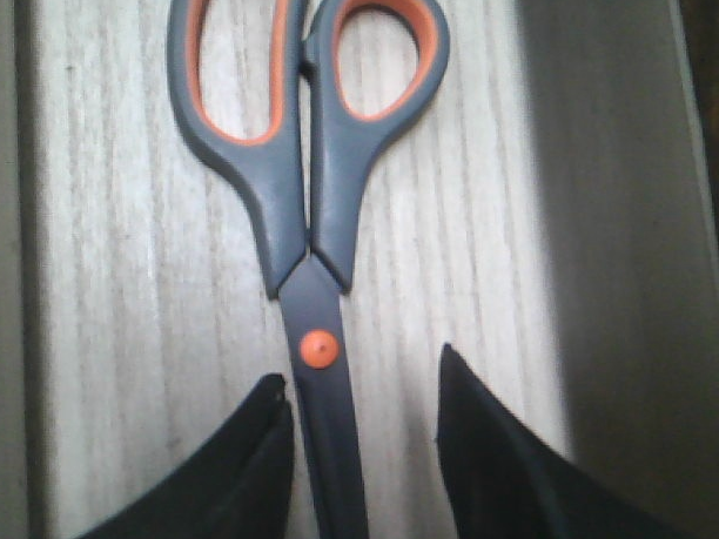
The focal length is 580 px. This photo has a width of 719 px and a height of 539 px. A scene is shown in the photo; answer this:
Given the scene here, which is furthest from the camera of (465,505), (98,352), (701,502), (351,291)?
(701,502)

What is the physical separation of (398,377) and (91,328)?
8.2 cm

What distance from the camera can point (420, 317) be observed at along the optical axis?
0.172 m

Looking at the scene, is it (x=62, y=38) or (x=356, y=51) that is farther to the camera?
(x=356, y=51)

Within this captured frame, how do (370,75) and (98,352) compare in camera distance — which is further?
(370,75)

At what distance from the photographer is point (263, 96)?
0.160 m

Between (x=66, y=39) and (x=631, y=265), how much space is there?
185 mm

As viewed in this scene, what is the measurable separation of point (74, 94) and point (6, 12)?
0.080 ft

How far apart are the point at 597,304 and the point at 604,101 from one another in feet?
0.237

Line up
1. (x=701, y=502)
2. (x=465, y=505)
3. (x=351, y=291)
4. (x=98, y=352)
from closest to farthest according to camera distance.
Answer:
(x=465, y=505) < (x=98, y=352) < (x=351, y=291) < (x=701, y=502)

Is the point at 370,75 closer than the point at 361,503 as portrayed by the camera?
No

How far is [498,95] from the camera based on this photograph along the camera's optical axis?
191 millimetres

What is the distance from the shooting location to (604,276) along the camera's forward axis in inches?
7.73

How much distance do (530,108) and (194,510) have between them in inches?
6.61

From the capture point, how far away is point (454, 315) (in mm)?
176

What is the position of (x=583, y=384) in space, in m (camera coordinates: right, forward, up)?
(0.072, 0.188, -0.037)

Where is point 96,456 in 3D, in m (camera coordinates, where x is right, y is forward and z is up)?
(-0.062, 0.139, -0.044)

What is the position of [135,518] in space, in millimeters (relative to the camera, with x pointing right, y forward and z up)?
(-26, 69, -29)

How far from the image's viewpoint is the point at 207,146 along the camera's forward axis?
0.146 m

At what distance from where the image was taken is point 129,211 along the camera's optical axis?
14.7cm

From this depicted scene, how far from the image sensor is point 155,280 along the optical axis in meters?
0.147

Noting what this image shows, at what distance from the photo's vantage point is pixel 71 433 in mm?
138

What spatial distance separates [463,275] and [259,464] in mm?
109
